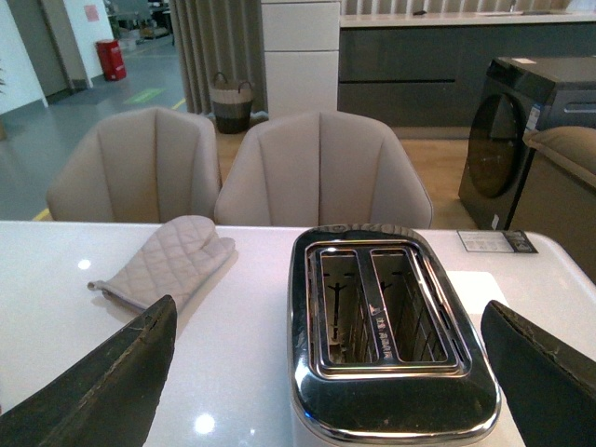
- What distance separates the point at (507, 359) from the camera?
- Approximately 89 mm.
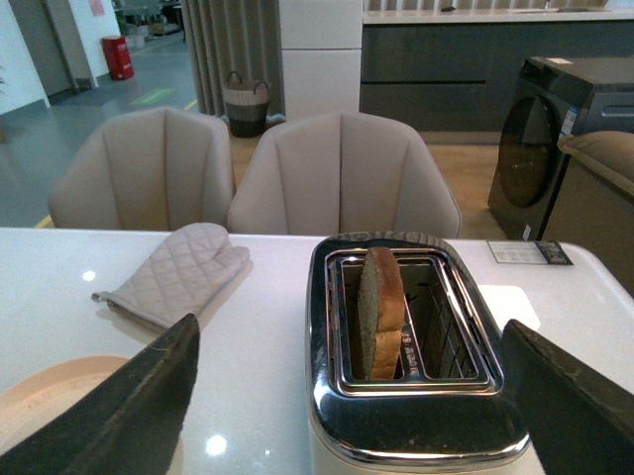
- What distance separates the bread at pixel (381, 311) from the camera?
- Approximately 289 mm.
